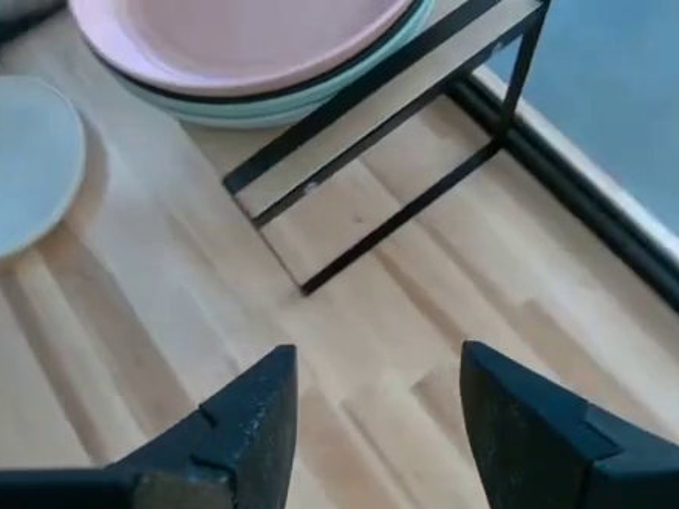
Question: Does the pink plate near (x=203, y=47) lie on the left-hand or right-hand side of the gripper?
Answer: Left.

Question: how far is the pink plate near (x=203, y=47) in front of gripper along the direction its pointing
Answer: 17.2 cm.

